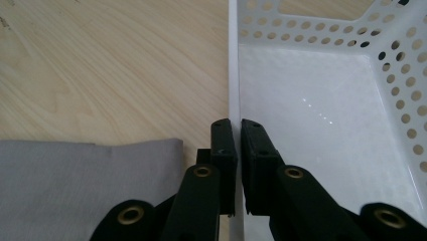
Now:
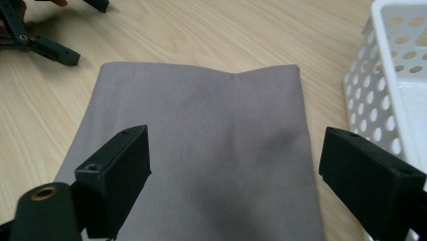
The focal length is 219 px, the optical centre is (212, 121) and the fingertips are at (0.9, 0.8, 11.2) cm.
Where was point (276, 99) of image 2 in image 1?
[148, 186]
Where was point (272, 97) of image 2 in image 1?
[144, 183]
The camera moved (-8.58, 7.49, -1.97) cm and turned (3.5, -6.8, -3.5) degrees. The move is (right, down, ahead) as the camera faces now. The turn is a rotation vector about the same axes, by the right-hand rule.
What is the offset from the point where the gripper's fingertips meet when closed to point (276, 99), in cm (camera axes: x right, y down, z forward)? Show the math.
Same point in image 1: (148, 186)
Lens distortion: small
With the camera's turn undone = (148, 186) rotated by (-3.5, 6.8, 3.5) degrees = (170, 196)
Disparity in x = 170 - 276 = -106 px
Pixels from centre = 170 - 212 = -42 px
Depth = (focal length * move right - pixels from centre * move ahead) / disparity = (219 * (-8.58) - (-42) * (-1.97)) / (-106) = (-1879.02 - 82.74) / (-106) = -1961.76 / (-106) = 18.5 cm
Right of the camera = (x - centre x) * depth / focal length = (276 - 212) * 18.5 / 219 = 5.4 cm
Down from the camera = (y - centre y) * depth / focal length = (99 - 121) * 18.5 / 219 = -1.9 cm
From the fingertips = (right, down, depth) - fingertips = (5.4, -1.9, 18.5) - (0.9, 0.8, 11.2) = (4.5, -2.7, 7.3) cm
Between the fingers? no
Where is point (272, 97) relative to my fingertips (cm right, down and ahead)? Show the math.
Same point in image 1: (144, 183)
Lens distortion: small
With the camera's turn undone = (144, 183) rotated by (-3.5, 6.8, 3.5) degrees = (167, 192)
Disparity in x = 167 - 272 = -105 px
Pixels from centre = 167 - 212 = -45 px
Depth = (focal length * move right - pixels from centre * move ahead) / disparity = (219 * (-8.58) - (-45) * (-1.97)) / (-105) = (-1879.02 - 88.65) / (-105) = -1967.67 / (-105) = 18.7 cm
Right of the camera = (x - centre x) * depth / focal length = (272 - 212) * 18.7 / 219 = 5.1 cm
Down from the camera = (y - centre y) * depth / focal length = (97 - 121) * 18.7 / 219 = -2.0 cm
From the fingertips = (right, down, depth) - fingertips = (5.1, -2.0, 18.7) - (0.9, 0.8, 11.2) = (4.2, -2.8, 7.5) cm
Between the fingers? no
